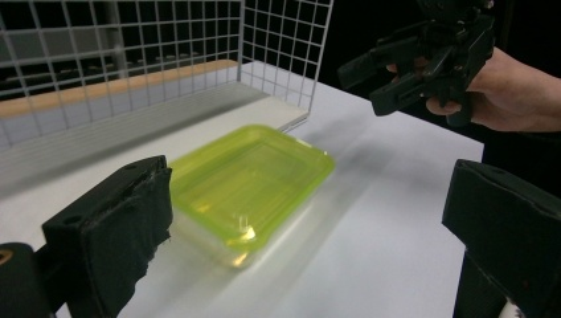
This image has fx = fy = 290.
> For this image, determine the depth of the container at (x=248, y=182).
A: 11.7 inches
B: 24.4 inches
A
> How far off is the surface at (x=115, y=203) from whoever took this picture?
A: 20.6 inches
B: 2.6 inches
C: 10.4 inches
D: 5.2 inches
B
> What's nearer the camera in this picture, the surface at (x=543, y=248) or the surface at (x=490, y=125)?
A: the surface at (x=490, y=125)
B: the surface at (x=543, y=248)
B
> Distance of the container at (x=248, y=182) relative to the surface at (x=45, y=129)?
A: 18.0 inches
B: 9.3 inches
B
> Is the surface at (x=380, y=266) farther from the camera than the surface at (x=109, y=106), or is it the other way around?
A: the surface at (x=380, y=266)
B: the surface at (x=109, y=106)
B
> what's the real distance the surface at (x=115, y=203) to the surface at (x=490, y=125)
A: 14.3 inches
B: 10.0 inches
A
